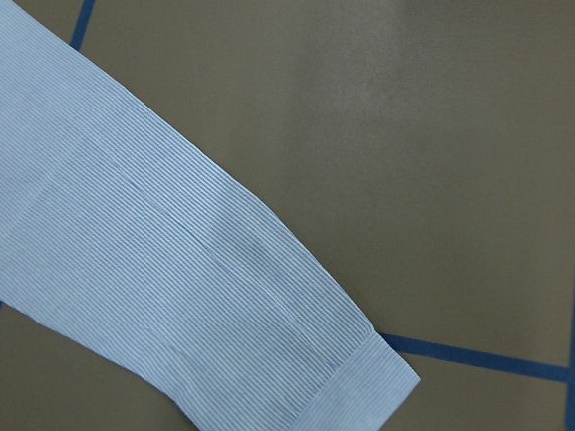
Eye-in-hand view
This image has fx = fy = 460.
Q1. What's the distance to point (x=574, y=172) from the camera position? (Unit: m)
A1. 0.320

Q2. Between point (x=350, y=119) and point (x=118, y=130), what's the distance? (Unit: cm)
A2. 17.5

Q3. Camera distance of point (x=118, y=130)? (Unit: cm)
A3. 35.1

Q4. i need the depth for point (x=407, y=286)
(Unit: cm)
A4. 31.3

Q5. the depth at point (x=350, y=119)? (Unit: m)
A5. 0.340

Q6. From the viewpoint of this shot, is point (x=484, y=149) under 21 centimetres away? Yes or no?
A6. no

